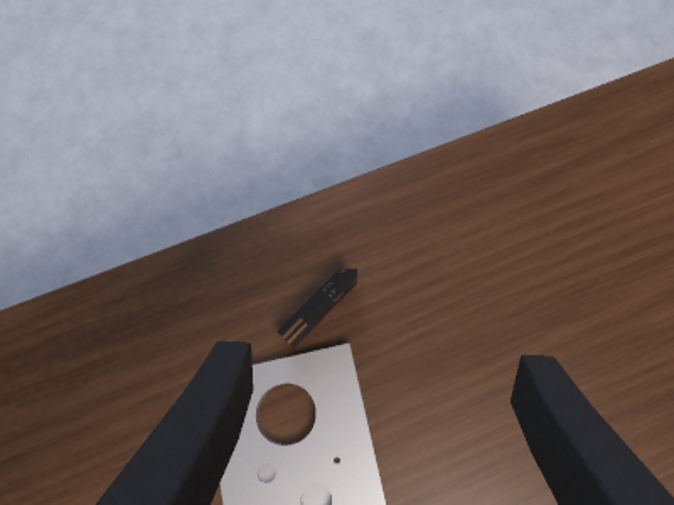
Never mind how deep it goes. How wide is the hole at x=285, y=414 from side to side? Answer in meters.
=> About 0.045 m.
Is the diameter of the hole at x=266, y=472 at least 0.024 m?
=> No.
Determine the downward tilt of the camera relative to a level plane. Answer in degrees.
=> About 73 degrees.
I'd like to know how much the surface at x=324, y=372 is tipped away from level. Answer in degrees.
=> About 0 degrees.
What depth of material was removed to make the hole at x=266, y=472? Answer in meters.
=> About 0.004 m.
